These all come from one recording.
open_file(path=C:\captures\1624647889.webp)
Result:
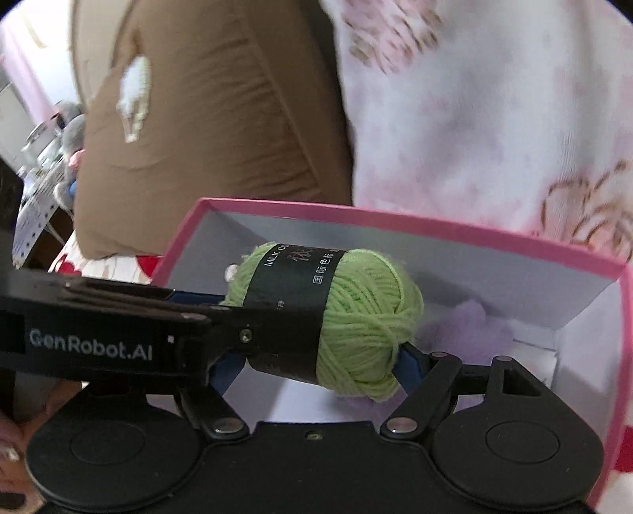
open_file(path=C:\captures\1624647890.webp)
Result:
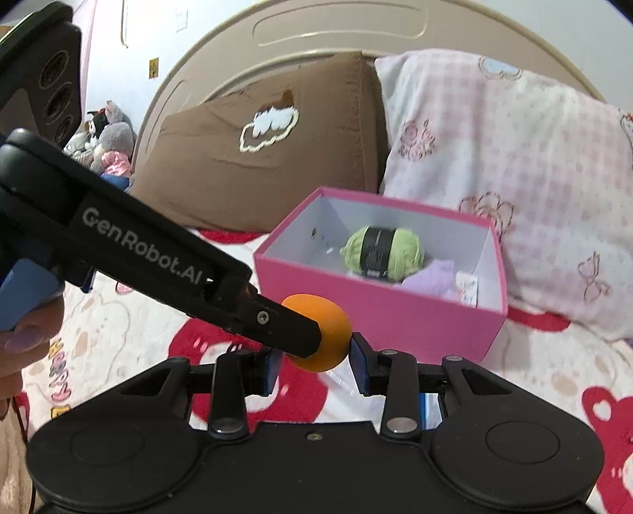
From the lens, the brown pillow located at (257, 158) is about 53 centimeters away.
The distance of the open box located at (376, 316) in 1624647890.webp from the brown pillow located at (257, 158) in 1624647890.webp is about 39 centimeters.
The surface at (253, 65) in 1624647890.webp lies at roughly 58 centimeters from the camera.
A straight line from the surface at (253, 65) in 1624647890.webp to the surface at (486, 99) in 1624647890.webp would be 53 centimeters long.
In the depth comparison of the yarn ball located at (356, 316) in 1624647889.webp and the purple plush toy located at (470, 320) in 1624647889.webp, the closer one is the yarn ball.
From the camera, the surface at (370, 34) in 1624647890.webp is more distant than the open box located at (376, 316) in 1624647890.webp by 12 centimeters.
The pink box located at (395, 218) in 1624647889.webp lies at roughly 14 centimeters from the camera.
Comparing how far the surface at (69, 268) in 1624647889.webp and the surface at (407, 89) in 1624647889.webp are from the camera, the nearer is the surface at (407, 89) in 1624647889.webp.
